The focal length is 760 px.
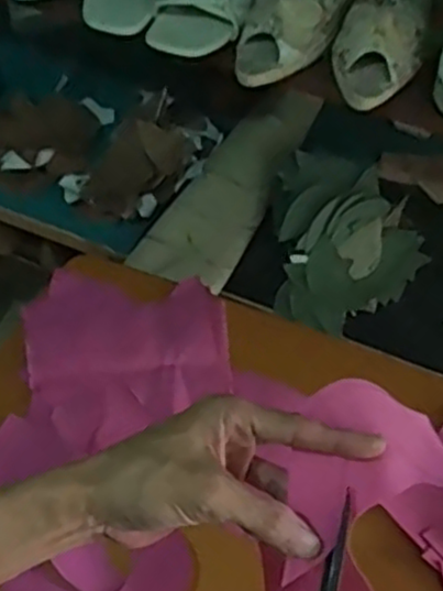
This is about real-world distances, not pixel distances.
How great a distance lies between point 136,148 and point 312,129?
25.0cm

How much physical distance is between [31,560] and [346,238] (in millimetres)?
691

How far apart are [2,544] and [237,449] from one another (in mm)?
140

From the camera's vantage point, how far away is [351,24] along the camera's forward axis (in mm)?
838

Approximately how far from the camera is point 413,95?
0.847m

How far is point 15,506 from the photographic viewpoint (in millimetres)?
381

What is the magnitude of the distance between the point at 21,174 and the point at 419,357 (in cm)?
59.2

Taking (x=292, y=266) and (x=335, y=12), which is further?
(x=292, y=266)

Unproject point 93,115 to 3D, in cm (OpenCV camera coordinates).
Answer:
(-18.9, -25.9, 117.5)

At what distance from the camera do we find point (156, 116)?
1108 mm

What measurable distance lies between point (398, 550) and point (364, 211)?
449 millimetres

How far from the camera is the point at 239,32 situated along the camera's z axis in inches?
34.27

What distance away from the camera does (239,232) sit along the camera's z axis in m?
0.990

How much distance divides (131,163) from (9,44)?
1.111 feet

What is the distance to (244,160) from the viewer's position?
1.047 meters

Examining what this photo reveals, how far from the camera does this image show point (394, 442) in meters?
0.424

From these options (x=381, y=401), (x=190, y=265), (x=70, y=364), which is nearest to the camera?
(x=381, y=401)

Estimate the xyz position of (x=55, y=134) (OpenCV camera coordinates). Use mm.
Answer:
(-238, -224, 1133)

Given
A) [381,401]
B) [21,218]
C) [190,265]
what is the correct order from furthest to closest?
[21,218] → [190,265] → [381,401]

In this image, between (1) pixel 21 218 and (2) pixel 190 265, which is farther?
(1) pixel 21 218

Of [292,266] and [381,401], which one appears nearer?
[381,401]

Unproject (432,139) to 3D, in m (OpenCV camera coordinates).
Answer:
(0.294, -0.212, 1.151)

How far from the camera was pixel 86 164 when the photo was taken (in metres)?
1.119
